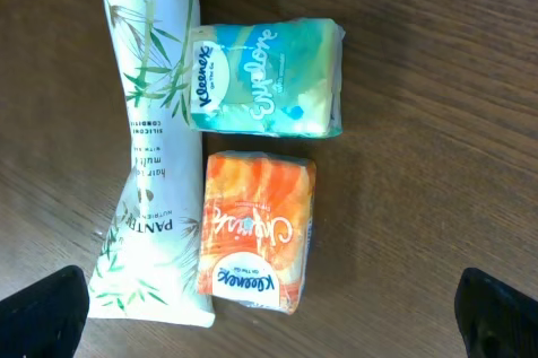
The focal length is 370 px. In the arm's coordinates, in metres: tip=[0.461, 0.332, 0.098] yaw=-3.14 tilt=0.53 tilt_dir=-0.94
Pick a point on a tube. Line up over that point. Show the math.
Tube: pixel (141, 288)
Going straight down, the gripper lands at: (332, 219)
Offset right in the image ≈ -0.094 m
Offset up in the image ≈ -0.038 m
Image right, in the arm's axes = (cos(yaw), sin(yaw)) = (cos(-3.14), sin(-3.14)) = (-1.000, -0.002)
Image up, in the arm's axes = (-sin(yaw), cos(yaw)) = (0.002, -1.000)
Move = offset right × image right + offset up × image up = -0.094 × (-1.000, -0.002) + (-0.038) × (0.002, -1.000) = (0.094, 0.038) m
New position = tip + move = (0.461, 0.332) + (0.094, 0.038) = (0.555, 0.370) m
Length of the move = √(0.094² + 0.038²) = 0.101 m
Lined up already (within 0.02 m)? 0.101 ≥ 0.02, so no
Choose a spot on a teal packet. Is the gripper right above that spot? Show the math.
Teal packet: pixel (265, 76)
Going straight down, the gripper lands at: (332, 219)
Offset right in the image ≈ -0.027 m
Offset up in the image ≈ 0.069 m
Image right, in the arm's axes = (cos(yaw), sin(yaw)) = (cos(-3.14), sin(-3.14)) = (-1.000, -0.002)
Image up, in the arm's axes = (-sin(yaw), cos(yaw)) = (0.002, -1.000)
Move = offset right × image right + offset up × image up = -0.027 × (-1.000, -0.002) + 0.069 × (0.002, -1.000) = (0.027, -0.069) m
New position = tip + move = (0.461, 0.332) + (0.027, -0.069) = (0.488, 0.263) m
Length of the move = √(0.027² + (-0.069)²) = 0.074 m
Lined up (within 0.02 m)? 0.074 ≥ 0.02, so no
